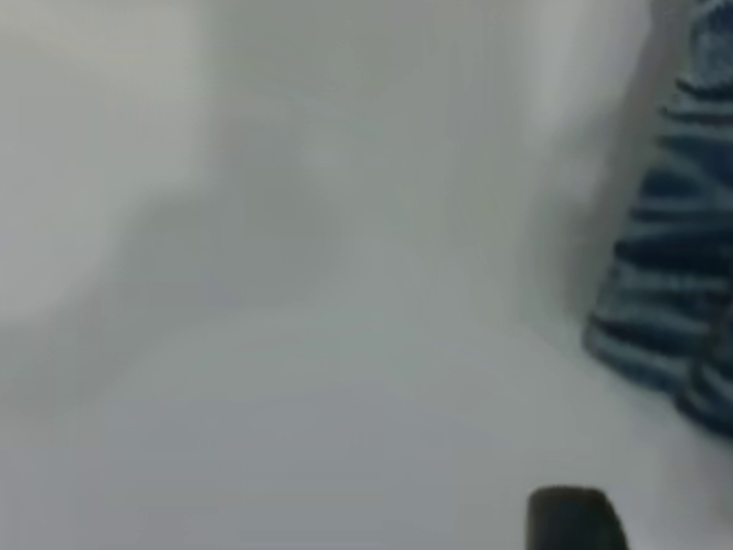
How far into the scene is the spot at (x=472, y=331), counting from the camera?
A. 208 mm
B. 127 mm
A.

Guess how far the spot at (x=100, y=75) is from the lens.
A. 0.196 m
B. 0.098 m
A.

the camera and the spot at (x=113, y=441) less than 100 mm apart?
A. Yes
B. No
B.

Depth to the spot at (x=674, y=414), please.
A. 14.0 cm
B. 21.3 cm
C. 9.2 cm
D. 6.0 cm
B.

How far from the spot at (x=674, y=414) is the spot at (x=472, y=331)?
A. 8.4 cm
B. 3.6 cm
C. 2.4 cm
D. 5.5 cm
B.

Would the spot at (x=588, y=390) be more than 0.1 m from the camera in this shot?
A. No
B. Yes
B.

